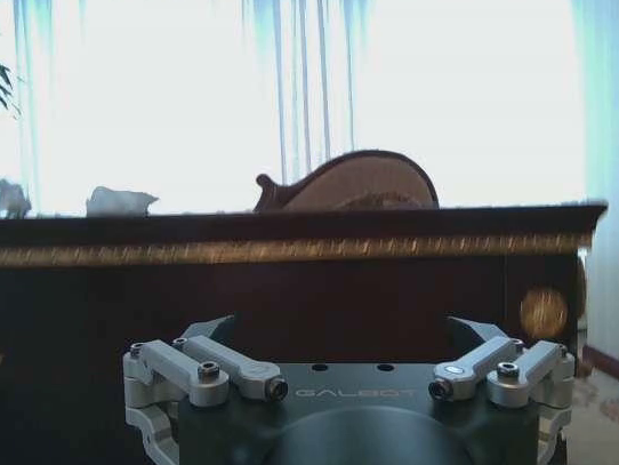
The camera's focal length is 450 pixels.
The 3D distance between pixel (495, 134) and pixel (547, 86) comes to 0.39 meters.
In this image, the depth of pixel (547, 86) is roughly 2.40 meters.
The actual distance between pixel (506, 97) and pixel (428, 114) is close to 0.44 meters.
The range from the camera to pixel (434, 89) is 2.42 meters.
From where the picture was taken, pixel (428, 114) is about 2.42 meters away.
